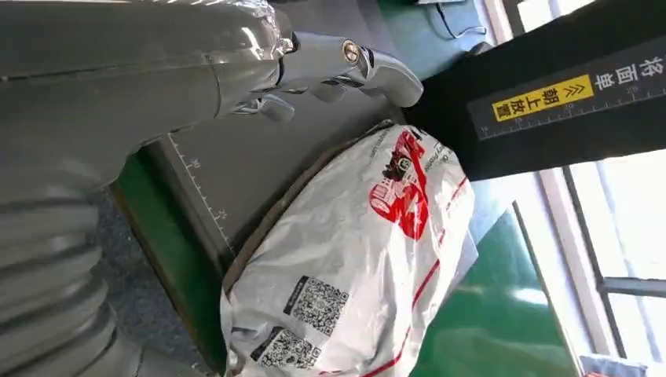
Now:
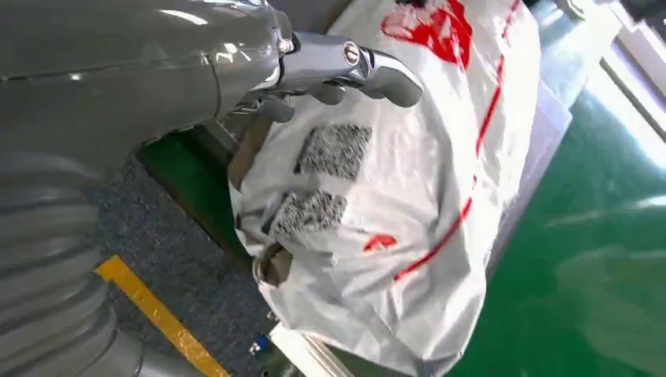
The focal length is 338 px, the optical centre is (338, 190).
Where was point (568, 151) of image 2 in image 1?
[469, 274]
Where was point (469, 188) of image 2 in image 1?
[397, 342]
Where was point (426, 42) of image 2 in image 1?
[396, 217]
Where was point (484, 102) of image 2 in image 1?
[425, 270]
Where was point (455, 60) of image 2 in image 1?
[413, 235]
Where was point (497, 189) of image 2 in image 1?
[415, 339]
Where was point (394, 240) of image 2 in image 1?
[338, 373]
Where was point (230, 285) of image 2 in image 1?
[137, 295]
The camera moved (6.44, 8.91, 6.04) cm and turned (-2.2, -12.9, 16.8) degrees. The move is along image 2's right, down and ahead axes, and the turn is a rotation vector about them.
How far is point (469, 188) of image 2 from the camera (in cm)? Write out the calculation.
Match in image 1: (397, 342)
Lens distortion: small
With the camera's turn undone = (397, 342) rotated by (2.2, 12.9, -16.8) degrees = (521, 302)
Parallax in y = 302 - 188 = 114 px
Pixels from centre = 302 - 190 = 112 px
Depth = (focal length * move down - pixels from centre * move ahead) / parallax = (338 * 8.91 - 112 * 6.04) / 114 = (3011.58 - 676.48) / 114 = 2335.1 / 114 = 20.5 cm
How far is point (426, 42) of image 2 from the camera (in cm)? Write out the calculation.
Match in image 1: (396, 217)
Lens distortion: small
With the camera's turn undone = (396, 217) rotated by (2.2, 12.9, -16.8) degrees = (482, 175)
Parallax in y = 175 - 42 = 133 px
Pixels from centre = 175 - 190 = -15 px
Depth = (focal length * move down - pixels from centre * move ahead) / parallax = (338 * 8.91 - (-15) * 6.04) / 133 = (3011.58 - (-90.6)) / 133 = 3102.18 / 133 = 23.3 cm
